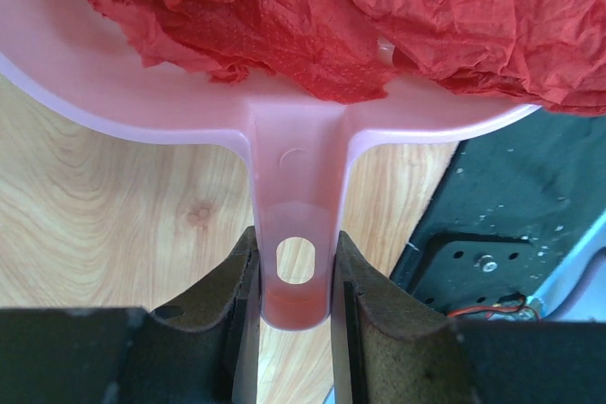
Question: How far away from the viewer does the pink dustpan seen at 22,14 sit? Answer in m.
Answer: 0.088 m

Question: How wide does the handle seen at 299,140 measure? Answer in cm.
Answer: 2.5 cm

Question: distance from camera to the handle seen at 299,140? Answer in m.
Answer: 0.103 m

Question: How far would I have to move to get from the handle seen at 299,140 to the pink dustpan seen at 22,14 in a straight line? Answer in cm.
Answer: 7.1 cm

